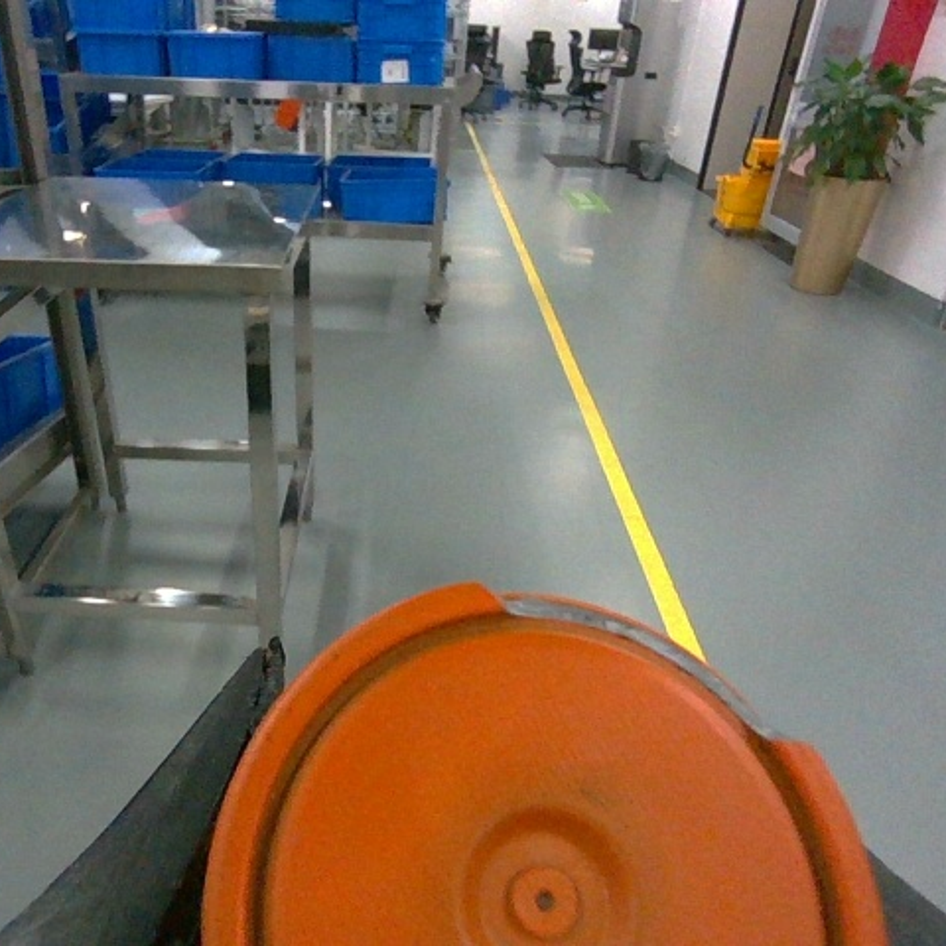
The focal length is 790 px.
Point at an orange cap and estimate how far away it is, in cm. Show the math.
Pixel: (537, 791)
Edges: (239, 764), (824, 764)
Apparent size = 824 - 239 = 585 px
True size ~ 5.1 cm
Distance = focal length * true size / apparent size = 790 * 5.1 / 585 = 6.9 cm
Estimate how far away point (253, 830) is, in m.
0.068
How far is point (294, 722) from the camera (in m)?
0.070
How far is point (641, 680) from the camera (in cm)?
7.2
